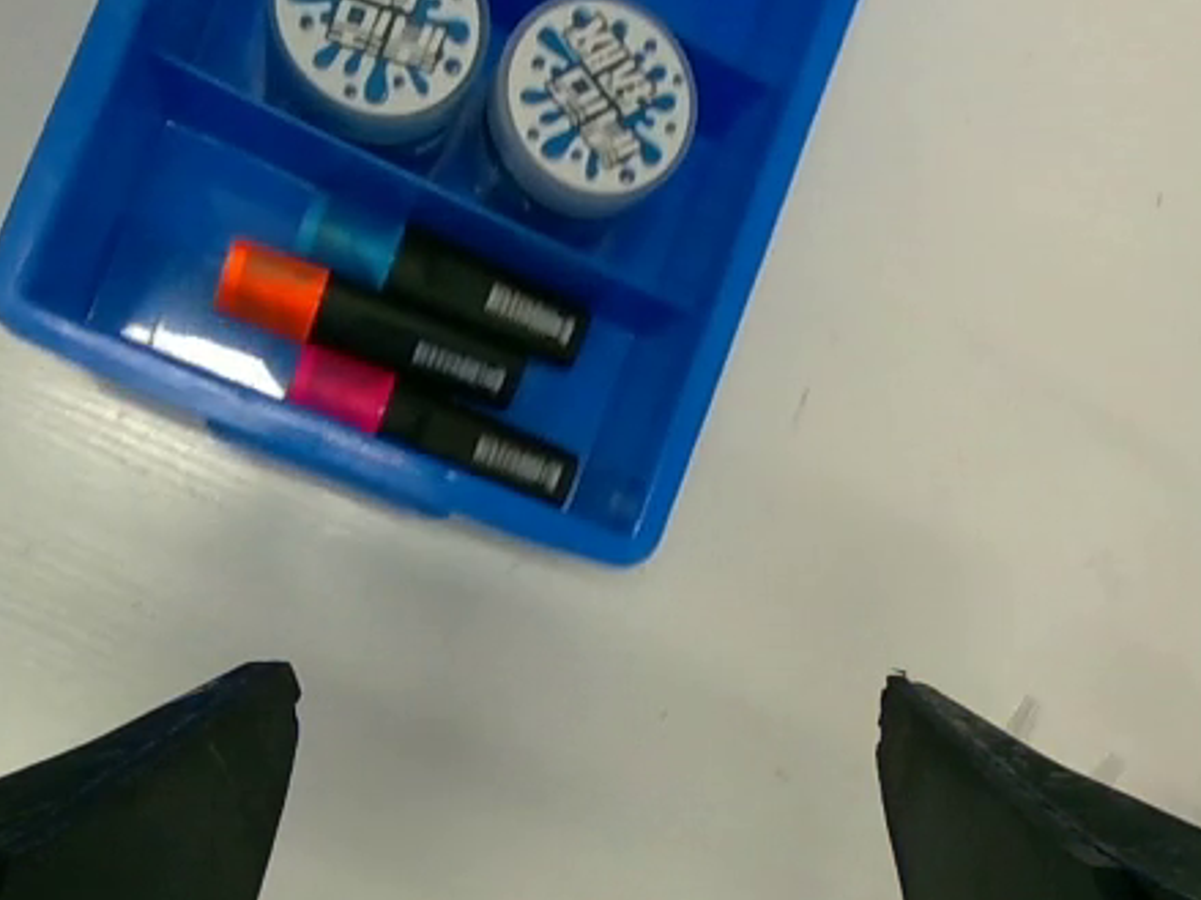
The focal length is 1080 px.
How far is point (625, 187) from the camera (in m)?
0.333
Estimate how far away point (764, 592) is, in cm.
44.1
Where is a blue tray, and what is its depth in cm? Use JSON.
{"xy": [165, 160], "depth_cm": 35.5}
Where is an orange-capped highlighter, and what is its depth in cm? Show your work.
Location: (269, 288)
Opposite edges: (221, 270), (515, 384)
Span in the image = √((515 − 221)² + (384 − 270)²) = 315 px
Actual span ≈ 10.3 cm
Distance from the camera = focal length × actual span / span in the image = 1080 × 10.3 / 315 = 35.3 cm
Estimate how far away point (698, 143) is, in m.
0.409
